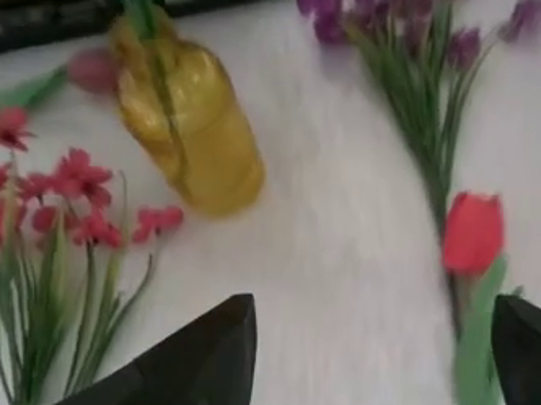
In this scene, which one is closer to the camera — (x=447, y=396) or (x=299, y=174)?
(x=447, y=396)

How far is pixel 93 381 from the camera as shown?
310 millimetres

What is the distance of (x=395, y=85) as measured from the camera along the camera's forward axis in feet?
1.24

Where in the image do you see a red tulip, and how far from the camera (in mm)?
(471, 231), 279 mm

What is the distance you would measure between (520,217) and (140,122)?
229 mm

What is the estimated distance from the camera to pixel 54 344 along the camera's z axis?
0.33 metres

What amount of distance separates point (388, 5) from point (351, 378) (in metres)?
0.28

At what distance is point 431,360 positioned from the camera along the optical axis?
274mm

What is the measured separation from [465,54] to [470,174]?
10.5 cm

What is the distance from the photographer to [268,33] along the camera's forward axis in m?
0.44

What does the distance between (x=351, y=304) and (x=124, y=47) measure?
183mm

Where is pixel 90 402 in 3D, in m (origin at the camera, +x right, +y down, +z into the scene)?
(-0.021, 0.024, 0.062)

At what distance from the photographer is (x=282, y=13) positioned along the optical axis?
452 mm

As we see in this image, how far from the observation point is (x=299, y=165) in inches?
14.44

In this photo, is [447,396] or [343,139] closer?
[447,396]

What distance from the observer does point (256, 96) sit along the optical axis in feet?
1.34

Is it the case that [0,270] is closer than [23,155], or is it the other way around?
[0,270]

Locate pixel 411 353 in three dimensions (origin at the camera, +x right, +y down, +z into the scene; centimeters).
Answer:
(7.8, 8.4, 27.9)
